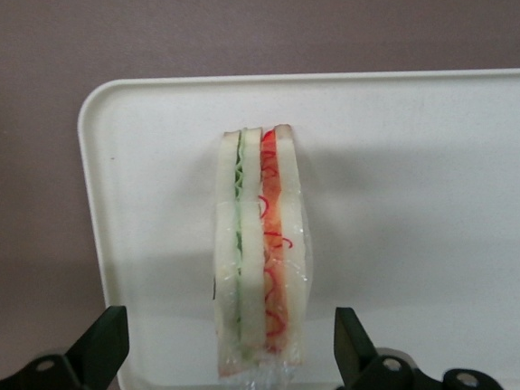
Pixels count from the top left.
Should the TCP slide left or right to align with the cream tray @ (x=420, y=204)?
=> right
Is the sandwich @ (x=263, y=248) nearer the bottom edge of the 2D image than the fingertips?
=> no
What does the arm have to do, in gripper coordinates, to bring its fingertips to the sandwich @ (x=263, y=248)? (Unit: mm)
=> right: 14 mm, up: 26 mm, forward: 15 mm
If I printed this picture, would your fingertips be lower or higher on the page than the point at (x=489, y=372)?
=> higher
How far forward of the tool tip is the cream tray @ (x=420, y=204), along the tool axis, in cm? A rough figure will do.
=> 10 cm
